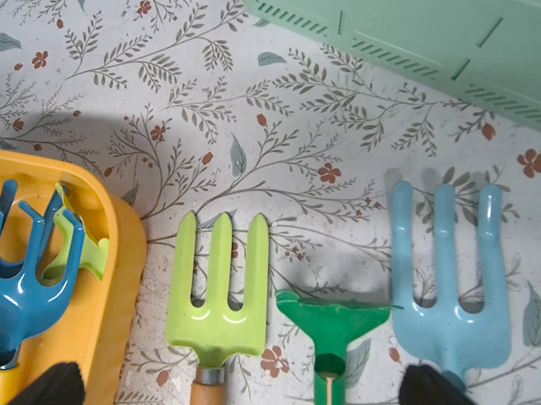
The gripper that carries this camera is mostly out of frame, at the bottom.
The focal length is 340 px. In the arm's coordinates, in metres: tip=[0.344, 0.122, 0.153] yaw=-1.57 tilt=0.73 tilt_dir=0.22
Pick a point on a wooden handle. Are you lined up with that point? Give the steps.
Wooden handle: pixel (207, 401)
Spot straight below the gripper: (288, 323)
Offset right in the image ~ -0.050 m
Offset up in the image ~ -0.044 m
Image right, in the arm's axes = (cos(yaw), sin(yaw)) = (cos(-1.57), sin(-1.57)) = (0.001, -1.000)
Image up, in the arm's axes = (-sin(yaw), cos(yaw)) = (1.000, 0.001)
Move = offset right * image right + offset up * image up = -0.050 * (0.001, -1.000) + (-0.044) * (1.000, 0.001) = (-0.044, 0.050) m
New position = tip + move = (0.344, 0.122) + (-0.044, 0.050) = (0.300, 0.172) m
Distance to move = sqrt((-0.044)**2 + 0.050**2) = 0.067 m
Lined up (within 0.02 m)? 0.067 >= 0.02, so no
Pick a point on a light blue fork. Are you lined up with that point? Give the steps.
Light blue fork: pixel (447, 336)
Spot straight below the gripper: (288, 323)
Offset right in the image ~ 0.098 m
Offset up in the image ~ -0.004 m
Image right, in the arm's axes = (cos(yaw), sin(yaw)) = (cos(-1.57), sin(-1.57)) = (0.001, -1.000)
Image up, in the arm's axes = (-sin(yaw), cos(yaw)) = (1.000, 0.001)
Move = offset right * image right + offset up * image up = 0.098 * (0.001, -1.000) + (-0.004) * (1.000, 0.001) = (-0.004, -0.098) m
New position = tip + move = (0.344, 0.122) + (-0.004, -0.098) = (0.340, 0.024) m
Distance to move = sqrt((-0.004)**2 + (-0.098)**2) = 0.098 m
Lined up (within 0.02 m)? 0.098 >= 0.02, so no
